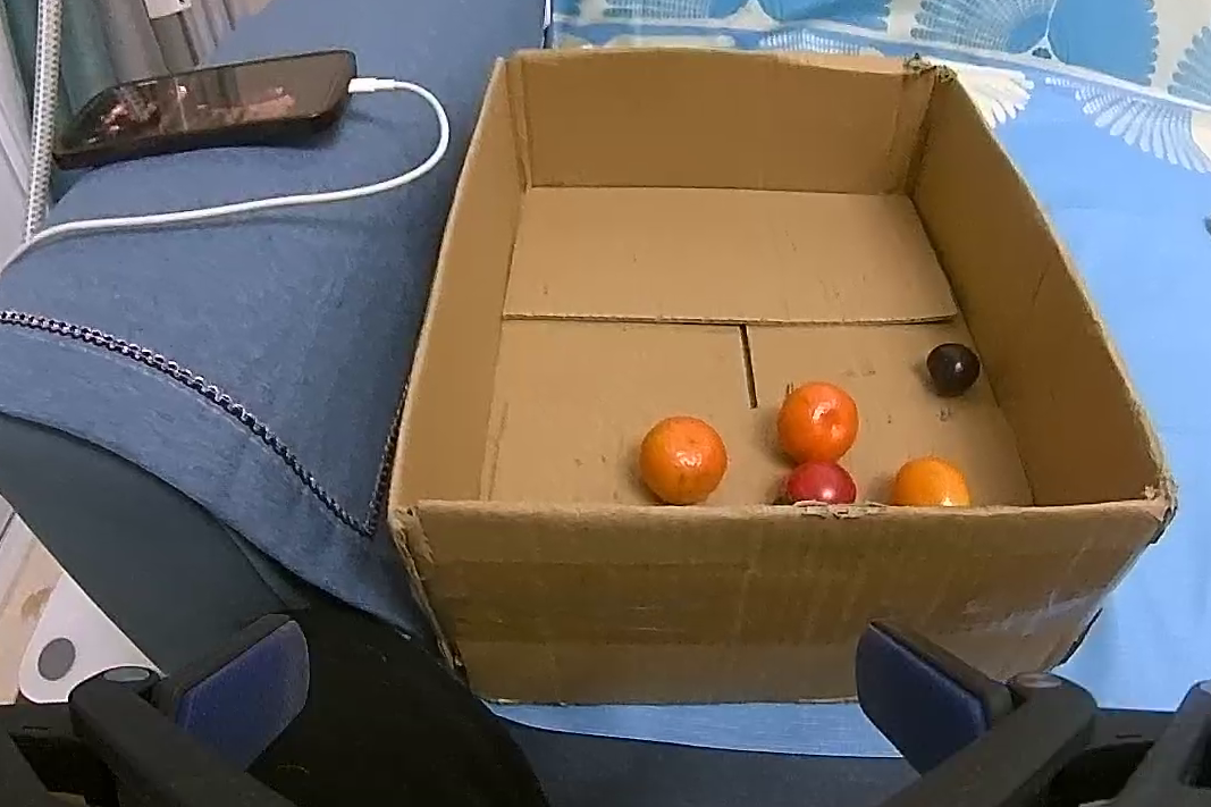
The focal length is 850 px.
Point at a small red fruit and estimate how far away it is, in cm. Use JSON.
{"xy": [815, 479], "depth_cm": 36.4}
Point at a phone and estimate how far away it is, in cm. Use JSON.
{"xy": [260, 100], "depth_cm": 38.1}
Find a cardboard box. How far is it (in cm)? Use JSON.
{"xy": [670, 228], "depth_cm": 52.5}
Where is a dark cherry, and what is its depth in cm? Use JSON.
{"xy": [953, 367], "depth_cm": 41.3}
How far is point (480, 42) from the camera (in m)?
0.535
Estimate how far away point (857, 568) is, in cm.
27.6
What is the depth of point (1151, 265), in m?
0.527
